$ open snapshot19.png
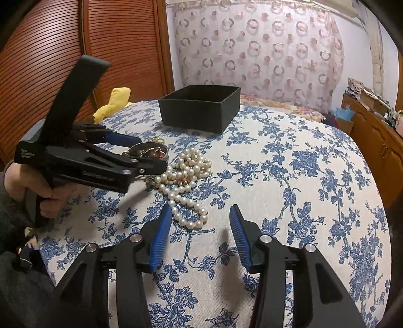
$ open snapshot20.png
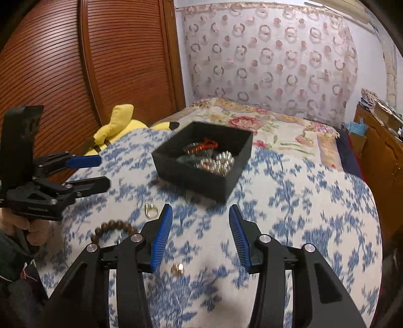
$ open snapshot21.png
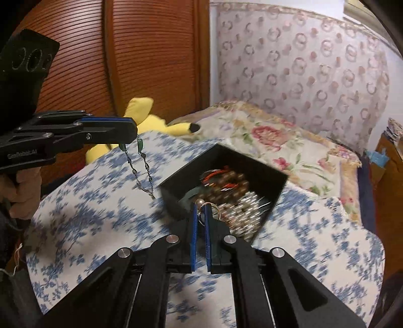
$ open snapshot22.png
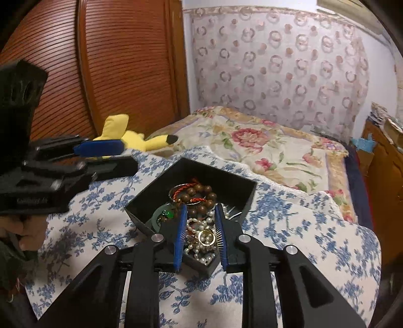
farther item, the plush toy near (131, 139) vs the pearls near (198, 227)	the plush toy
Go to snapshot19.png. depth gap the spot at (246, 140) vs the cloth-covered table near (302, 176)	7 cm
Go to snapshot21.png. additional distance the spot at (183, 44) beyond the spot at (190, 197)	62 cm
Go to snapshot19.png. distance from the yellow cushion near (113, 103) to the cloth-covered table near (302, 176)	76 cm
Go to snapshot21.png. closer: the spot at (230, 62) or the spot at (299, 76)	the spot at (299, 76)
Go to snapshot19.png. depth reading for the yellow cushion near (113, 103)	60 cm
